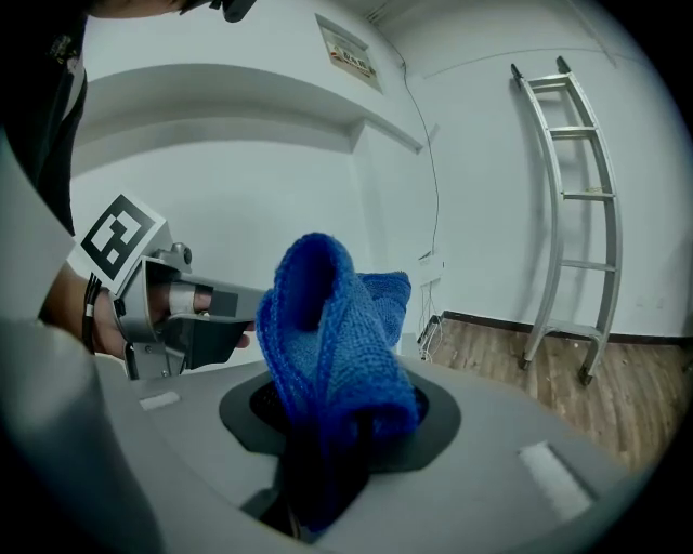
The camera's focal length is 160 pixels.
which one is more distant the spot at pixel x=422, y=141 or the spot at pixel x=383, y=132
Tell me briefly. The spot at pixel x=422, y=141 is further away.
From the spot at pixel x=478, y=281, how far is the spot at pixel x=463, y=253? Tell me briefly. I get 25.4 cm.
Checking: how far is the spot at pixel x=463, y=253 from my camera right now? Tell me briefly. It's roughly 110.8 cm from the lens.
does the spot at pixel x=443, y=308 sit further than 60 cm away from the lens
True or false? true
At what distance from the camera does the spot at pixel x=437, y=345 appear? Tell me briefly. Approximately 109.7 cm.
